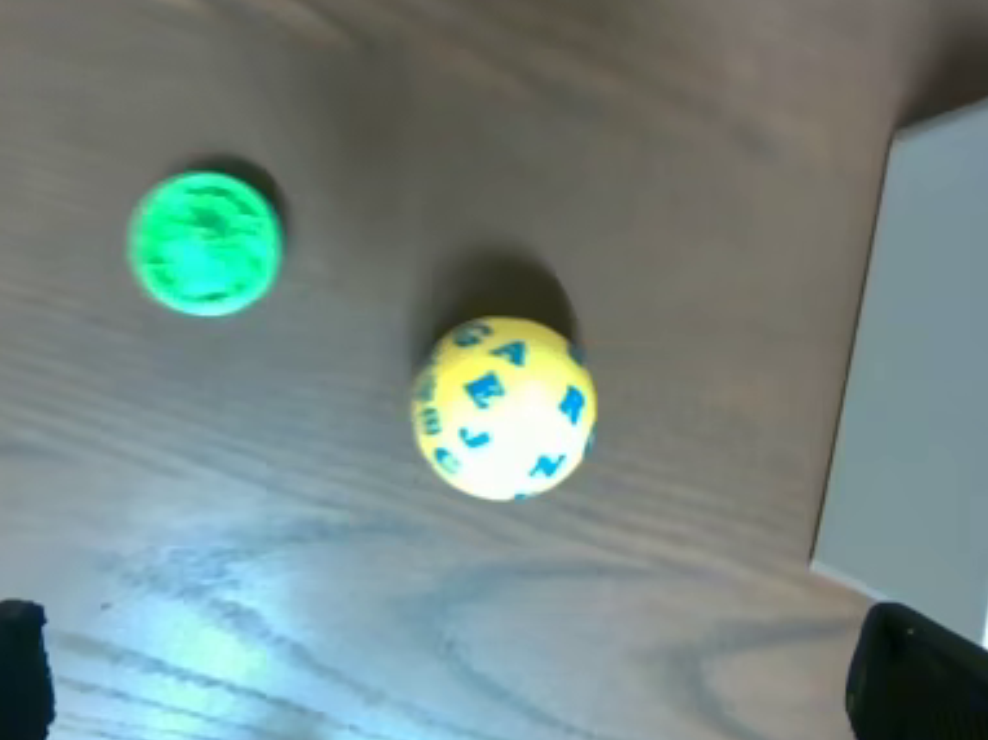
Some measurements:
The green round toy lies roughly 9.4 in from the fingertips.
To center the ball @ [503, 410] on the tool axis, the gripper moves 0.9 in right and 2.7 in down.
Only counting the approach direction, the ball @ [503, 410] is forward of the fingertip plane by 6.7 in.
